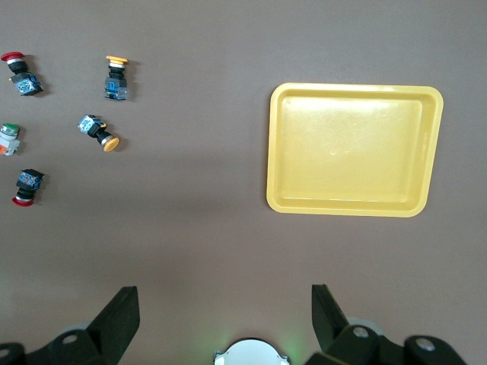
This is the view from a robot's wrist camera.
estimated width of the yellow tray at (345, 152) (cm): 34.0
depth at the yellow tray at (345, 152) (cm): 61.7
